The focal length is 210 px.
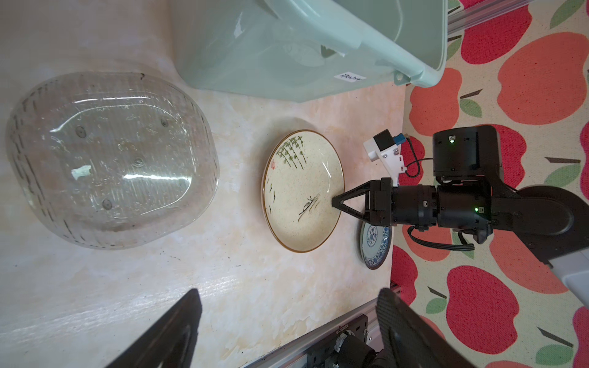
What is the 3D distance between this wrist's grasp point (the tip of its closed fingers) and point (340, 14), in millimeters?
130

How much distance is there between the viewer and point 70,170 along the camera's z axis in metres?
0.176

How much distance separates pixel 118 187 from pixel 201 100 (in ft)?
0.400

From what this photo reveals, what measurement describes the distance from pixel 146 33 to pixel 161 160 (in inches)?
4.73

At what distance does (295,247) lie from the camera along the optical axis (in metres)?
0.325

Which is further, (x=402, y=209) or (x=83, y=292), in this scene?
(x=402, y=209)

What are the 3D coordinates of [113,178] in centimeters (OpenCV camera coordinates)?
(-16.7, -0.1, 19.4)

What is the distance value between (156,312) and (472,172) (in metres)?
0.398

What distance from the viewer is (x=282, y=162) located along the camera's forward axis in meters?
0.319

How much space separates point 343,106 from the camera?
1.391ft

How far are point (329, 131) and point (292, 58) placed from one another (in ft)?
0.798

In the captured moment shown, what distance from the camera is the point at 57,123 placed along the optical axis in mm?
171

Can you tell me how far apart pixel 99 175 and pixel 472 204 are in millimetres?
412

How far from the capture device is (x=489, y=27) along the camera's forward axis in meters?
0.534

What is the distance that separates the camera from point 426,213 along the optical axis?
0.937ft

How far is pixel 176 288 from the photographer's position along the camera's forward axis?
233 mm

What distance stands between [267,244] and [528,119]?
63.9 cm

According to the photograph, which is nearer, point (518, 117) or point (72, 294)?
point (72, 294)

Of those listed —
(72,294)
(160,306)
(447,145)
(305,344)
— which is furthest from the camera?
(305,344)

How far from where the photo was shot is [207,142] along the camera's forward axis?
0.249m

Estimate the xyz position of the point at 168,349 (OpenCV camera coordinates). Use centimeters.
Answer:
(-4.1, 5.4, 7.0)

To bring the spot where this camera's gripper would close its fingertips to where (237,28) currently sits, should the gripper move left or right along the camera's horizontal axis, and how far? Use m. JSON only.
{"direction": "left", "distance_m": 0.032}

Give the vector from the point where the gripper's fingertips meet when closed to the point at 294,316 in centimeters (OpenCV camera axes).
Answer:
(0.8, 16.8, 25.8)

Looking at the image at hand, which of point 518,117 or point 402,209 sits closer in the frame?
point 402,209

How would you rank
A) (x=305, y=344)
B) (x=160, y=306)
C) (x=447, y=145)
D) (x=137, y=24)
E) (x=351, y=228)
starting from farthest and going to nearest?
(x=351, y=228)
(x=305, y=344)
(x=447, y=145)
(x=160, y=306)
(x=137, y=24)

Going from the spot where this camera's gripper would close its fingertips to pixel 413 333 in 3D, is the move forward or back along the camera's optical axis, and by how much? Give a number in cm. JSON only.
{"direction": "back", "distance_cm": 2.6}

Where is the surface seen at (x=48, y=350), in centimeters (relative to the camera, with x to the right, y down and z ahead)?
(-20.2, 13.3, 17.1)
